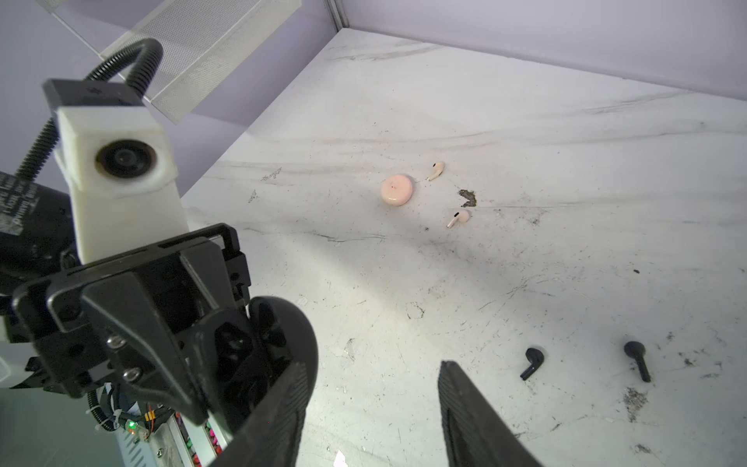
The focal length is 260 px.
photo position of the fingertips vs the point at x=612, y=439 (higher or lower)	higher
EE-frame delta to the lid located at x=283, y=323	3.6 centimeters left, 0.8 centimeters up, 1.6 centimeters forward
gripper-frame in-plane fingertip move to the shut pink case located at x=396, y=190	3.9 centimeters right, 4.1 centimeters down
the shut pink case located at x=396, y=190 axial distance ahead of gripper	31.7 centimeters
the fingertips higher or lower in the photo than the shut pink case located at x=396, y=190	lower
